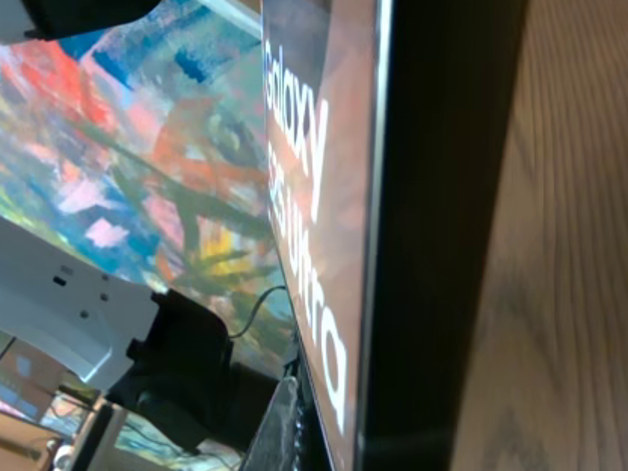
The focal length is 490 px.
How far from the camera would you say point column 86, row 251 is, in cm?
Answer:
132.4 centimetres
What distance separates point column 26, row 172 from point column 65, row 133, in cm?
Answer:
20.4 centimetres
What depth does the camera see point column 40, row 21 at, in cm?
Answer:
17.4 centimetres
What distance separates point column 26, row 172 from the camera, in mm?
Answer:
1146 millimetres
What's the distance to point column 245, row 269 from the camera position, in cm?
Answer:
124.0 centimetres
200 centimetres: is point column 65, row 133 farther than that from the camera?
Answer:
no
